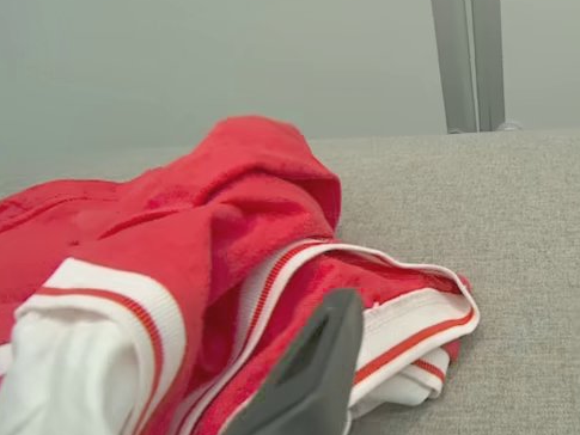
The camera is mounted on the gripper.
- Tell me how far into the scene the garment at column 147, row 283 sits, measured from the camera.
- 17.0 cm.
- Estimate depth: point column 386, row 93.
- 72.2 cm.
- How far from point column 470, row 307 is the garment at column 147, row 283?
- 11.6 cm.
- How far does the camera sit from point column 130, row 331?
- 15.8 cm.
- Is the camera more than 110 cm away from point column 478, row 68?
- No.
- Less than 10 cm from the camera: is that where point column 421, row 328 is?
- No.
